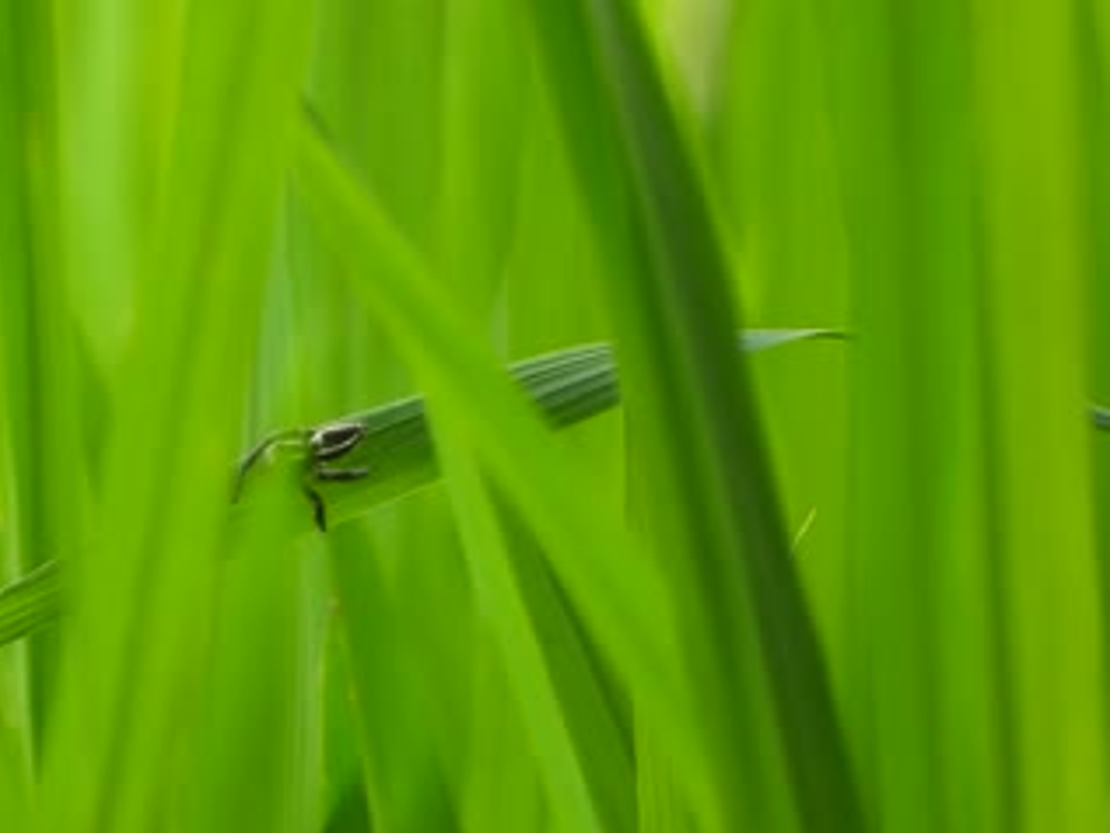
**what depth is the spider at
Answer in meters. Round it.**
0.27m

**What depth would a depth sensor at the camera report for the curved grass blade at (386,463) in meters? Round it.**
0.28m

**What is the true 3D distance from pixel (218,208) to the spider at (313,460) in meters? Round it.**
0.04m

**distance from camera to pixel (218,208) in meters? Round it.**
0.23m

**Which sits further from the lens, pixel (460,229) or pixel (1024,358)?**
Pixel (460,229)

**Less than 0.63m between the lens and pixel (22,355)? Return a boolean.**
True

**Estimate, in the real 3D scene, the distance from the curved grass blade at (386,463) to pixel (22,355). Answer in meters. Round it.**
0.03m

